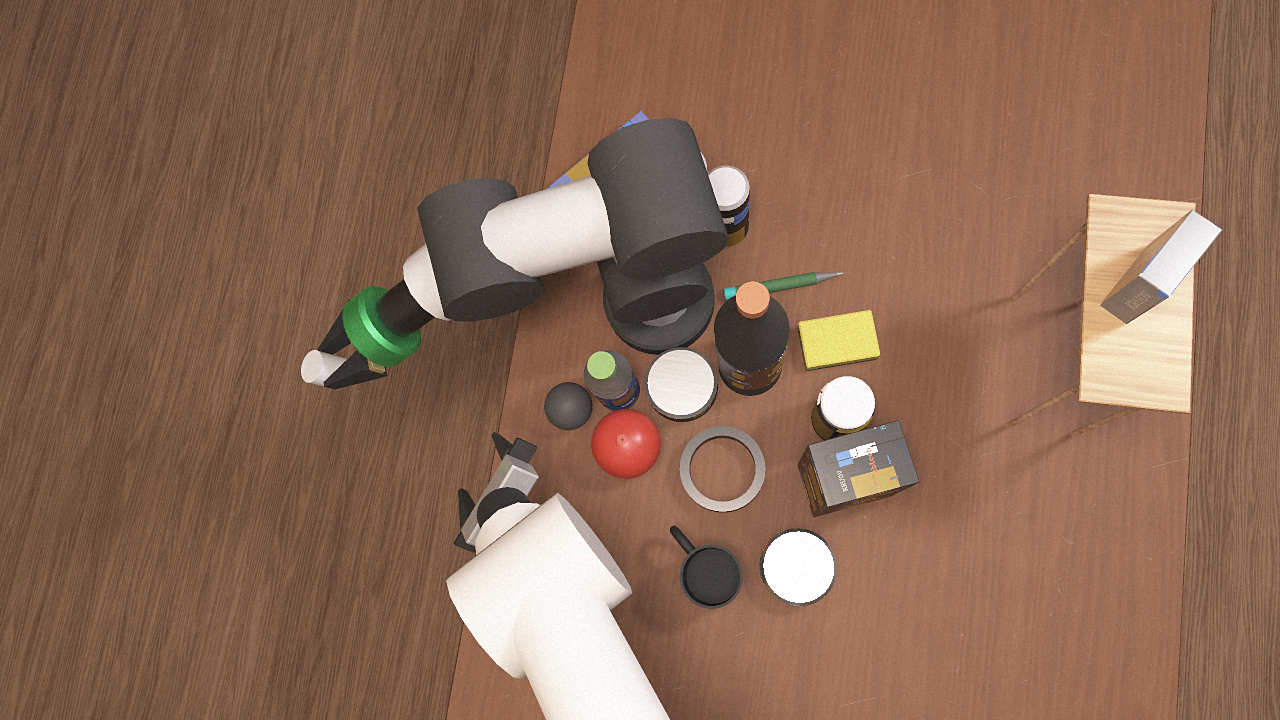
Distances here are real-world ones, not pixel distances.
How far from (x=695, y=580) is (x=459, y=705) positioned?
1.004ft

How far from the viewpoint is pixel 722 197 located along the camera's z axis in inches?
43.13

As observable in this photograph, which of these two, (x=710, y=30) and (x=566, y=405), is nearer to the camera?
(x=566, y=405)

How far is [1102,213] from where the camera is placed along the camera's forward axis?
89.9 cm

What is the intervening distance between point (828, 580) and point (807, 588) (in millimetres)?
25

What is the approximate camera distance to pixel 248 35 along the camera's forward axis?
211.8cm

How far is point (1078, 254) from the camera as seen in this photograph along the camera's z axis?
1178 mm

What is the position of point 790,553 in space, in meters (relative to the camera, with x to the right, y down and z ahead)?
(0.167, 0.215, 1.107)

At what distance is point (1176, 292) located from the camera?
0.878 m

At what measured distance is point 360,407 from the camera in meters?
1.925

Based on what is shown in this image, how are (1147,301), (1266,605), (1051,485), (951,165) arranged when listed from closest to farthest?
(1147,301)
(1051,485)
(951,165)
(1266,605)

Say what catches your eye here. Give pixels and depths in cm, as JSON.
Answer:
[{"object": "box", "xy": [857, 468], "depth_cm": 96.4}, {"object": "bottle", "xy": [611, 380], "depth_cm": 107.1}]

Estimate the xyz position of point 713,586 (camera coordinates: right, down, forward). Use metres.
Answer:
(0.084, 0.258, 1.138)

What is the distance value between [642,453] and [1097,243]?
0.508m

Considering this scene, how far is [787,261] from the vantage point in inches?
47.71

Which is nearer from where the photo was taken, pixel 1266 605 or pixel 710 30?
pixel 710 30

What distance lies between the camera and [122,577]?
1903mm

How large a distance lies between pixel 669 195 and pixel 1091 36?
0.706m
